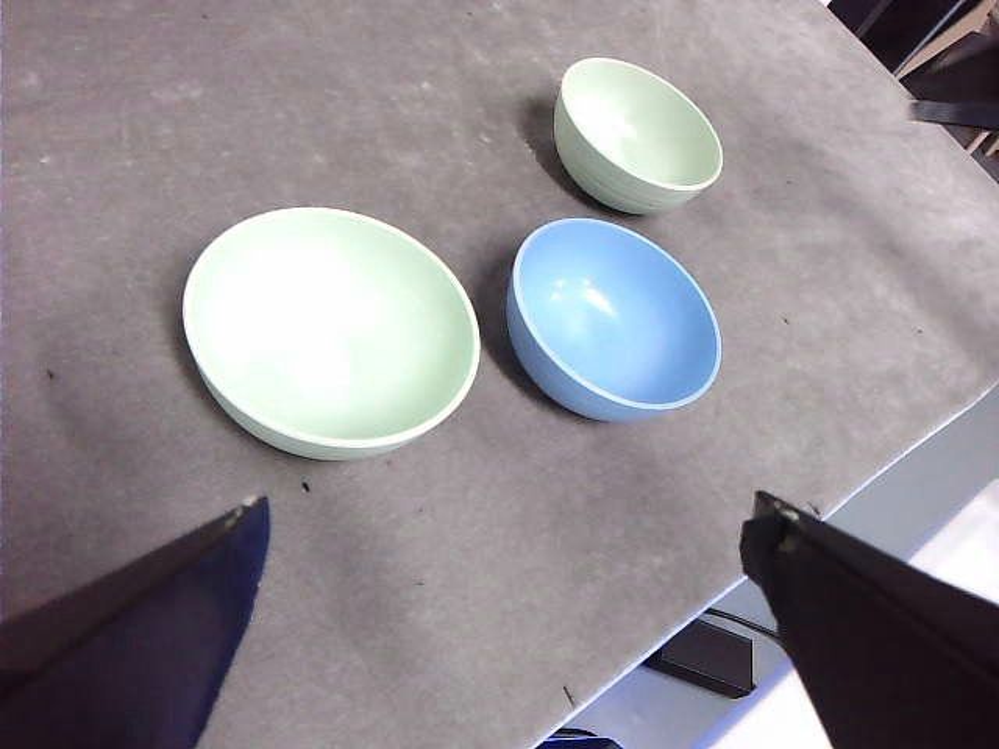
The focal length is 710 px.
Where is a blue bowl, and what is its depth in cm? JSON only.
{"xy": [612, 326], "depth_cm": 46.5}
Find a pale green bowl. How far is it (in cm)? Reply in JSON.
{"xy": [331, 328], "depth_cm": 38.3}
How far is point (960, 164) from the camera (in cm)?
85.6
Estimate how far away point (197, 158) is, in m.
0.423
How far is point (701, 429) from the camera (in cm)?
46.5
